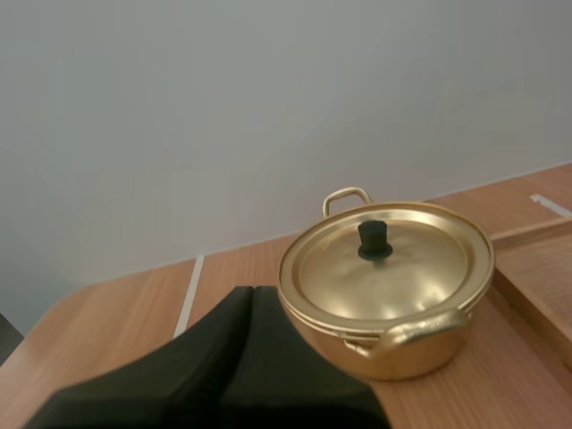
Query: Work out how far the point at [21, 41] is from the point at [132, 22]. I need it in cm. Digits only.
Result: 12
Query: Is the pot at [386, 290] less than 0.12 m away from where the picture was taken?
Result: No
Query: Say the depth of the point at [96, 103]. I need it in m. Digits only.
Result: 0.39
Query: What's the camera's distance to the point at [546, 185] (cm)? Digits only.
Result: 45
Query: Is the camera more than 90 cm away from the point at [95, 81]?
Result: No
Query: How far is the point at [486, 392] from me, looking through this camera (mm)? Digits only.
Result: 234
